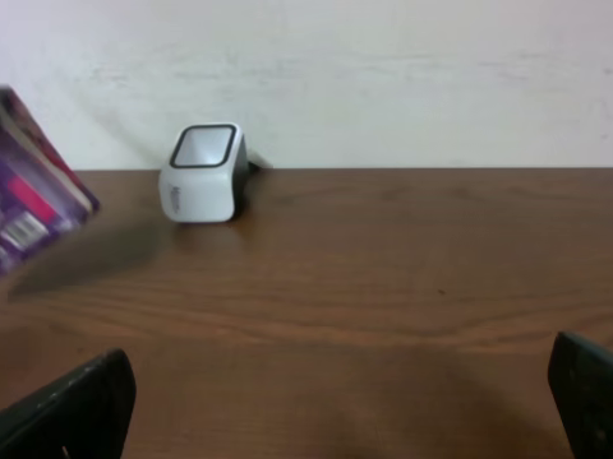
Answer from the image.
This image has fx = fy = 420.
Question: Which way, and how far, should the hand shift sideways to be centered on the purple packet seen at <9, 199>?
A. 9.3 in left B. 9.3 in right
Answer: A

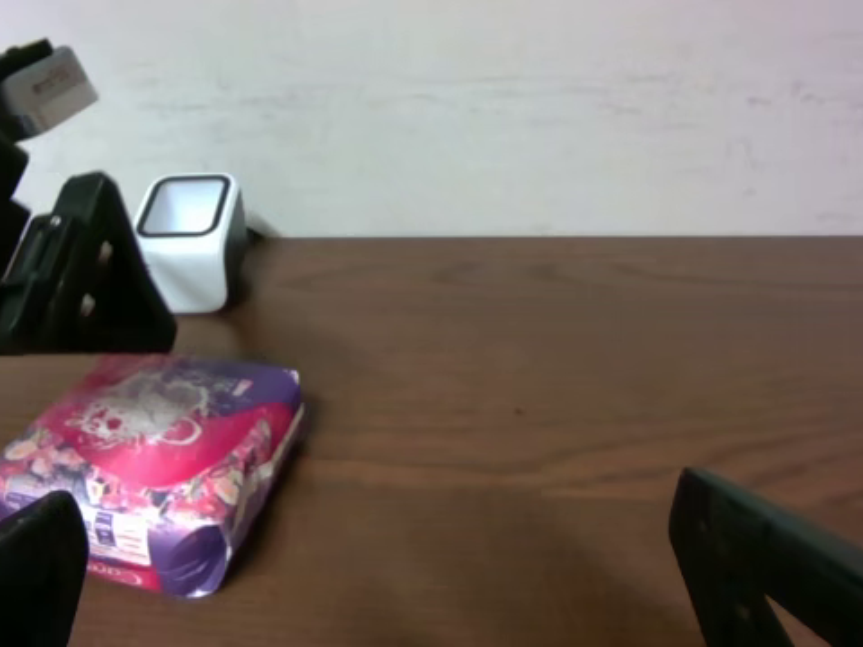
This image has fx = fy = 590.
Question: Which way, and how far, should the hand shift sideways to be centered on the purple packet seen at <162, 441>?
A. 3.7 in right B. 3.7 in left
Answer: B

